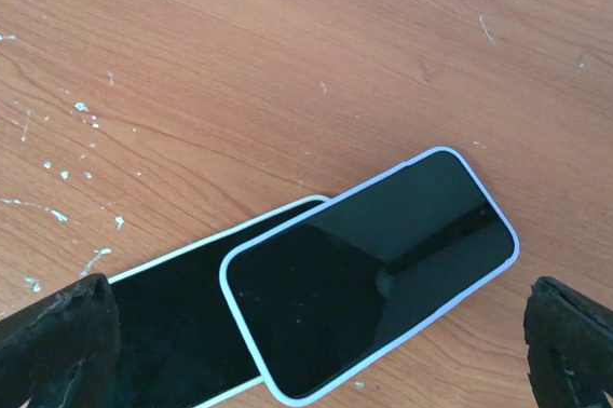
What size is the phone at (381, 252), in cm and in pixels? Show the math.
Actual size ≈ 14.9 cm
Opposite edges: (247, 342), (483, 185)
Size in the image = √((483 - 247)² + (342 - 185)²) = 283 px
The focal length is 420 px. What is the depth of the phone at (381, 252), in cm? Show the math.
Distance from the camera = focal length × actual size / size in the image = 420 × 14.9 / 283 = 22.1 cm
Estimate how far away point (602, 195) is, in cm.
25.1
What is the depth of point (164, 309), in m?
0.210
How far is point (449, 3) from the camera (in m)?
0.297
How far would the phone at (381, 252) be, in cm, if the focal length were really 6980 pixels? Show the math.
Distance from the camera = focal length × actual size / size in the image = 6980 × 14.9 / 283 = 367.5 cm
